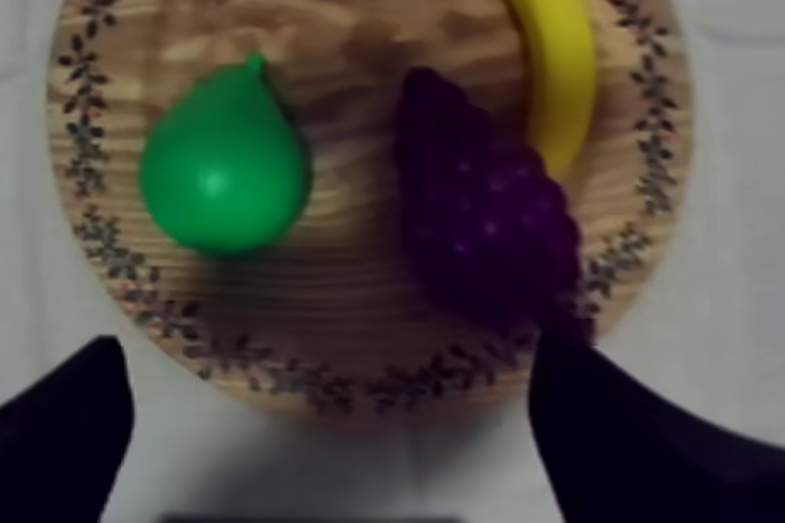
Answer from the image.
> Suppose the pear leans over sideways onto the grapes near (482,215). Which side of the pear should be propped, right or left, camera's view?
right
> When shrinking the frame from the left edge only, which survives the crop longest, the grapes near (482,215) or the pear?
the grapes
